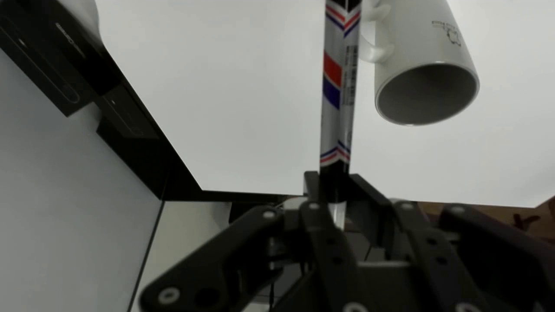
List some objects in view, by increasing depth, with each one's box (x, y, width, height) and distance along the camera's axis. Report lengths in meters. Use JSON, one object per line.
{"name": "white mug", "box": [359, 0, 120, 125], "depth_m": 0.305}
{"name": "black electronic device", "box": [0, 0, 159, 139], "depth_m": 0.579}

